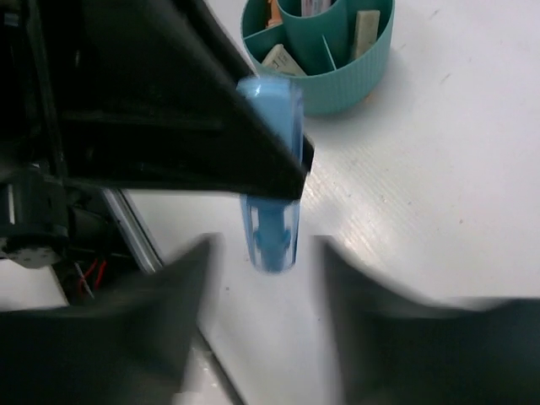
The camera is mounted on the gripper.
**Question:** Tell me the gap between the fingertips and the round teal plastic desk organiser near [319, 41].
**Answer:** 23.9 cm.

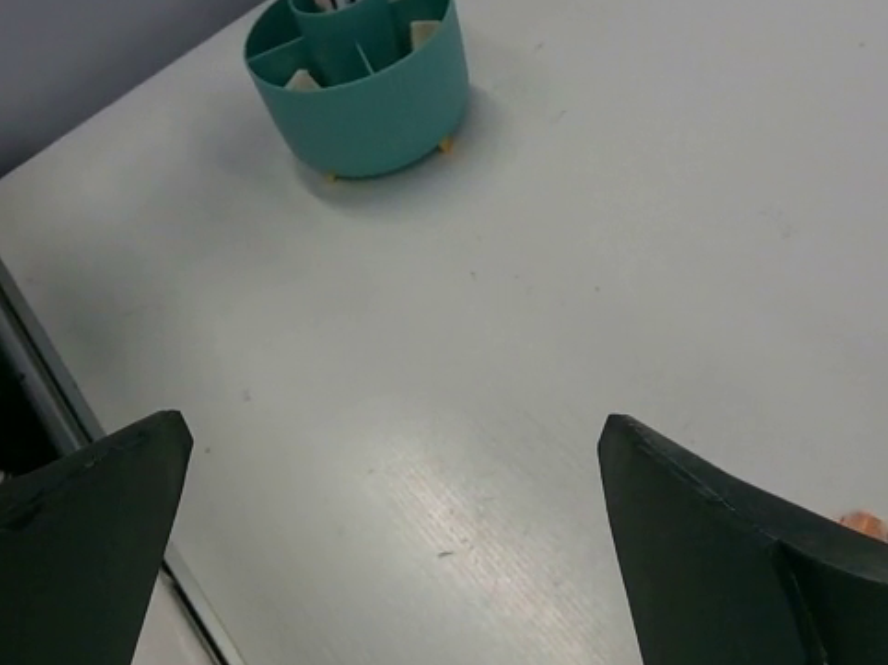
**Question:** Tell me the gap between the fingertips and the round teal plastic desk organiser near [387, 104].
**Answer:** 35.4 cm.

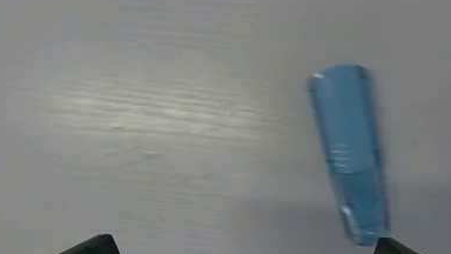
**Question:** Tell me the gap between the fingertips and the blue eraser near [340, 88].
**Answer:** 9.9 cm.

